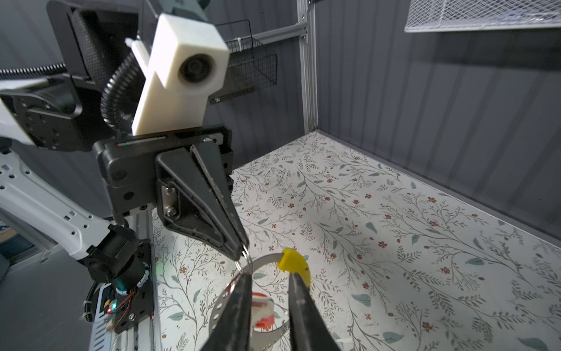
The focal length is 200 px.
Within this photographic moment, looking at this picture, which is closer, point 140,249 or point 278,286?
point 278,286

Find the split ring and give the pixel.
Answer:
(245, 260)

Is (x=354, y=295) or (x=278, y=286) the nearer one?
(x=354, y=295)

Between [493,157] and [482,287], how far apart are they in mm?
267

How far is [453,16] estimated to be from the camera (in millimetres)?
316

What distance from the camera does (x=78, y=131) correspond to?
18.9cm

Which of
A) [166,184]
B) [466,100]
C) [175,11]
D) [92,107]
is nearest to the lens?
[175,11]

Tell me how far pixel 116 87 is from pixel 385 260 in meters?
0.49

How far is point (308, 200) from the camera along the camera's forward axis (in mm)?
572

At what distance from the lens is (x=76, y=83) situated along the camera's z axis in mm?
178

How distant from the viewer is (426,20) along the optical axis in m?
0.35

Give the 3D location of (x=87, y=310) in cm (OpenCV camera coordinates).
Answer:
(-39.6, 28.4, 42.7)

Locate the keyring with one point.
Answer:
[217, 313]

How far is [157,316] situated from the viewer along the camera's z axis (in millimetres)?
401

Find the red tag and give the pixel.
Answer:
(262, 310)

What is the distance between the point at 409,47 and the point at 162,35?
60.8 cm

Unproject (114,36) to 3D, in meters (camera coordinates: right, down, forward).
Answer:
(-0.121, -0.098, 0.153)

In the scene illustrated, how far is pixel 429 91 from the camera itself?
0.49m

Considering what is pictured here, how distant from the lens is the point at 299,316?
2.80 inches

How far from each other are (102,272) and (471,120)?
32.50 inches
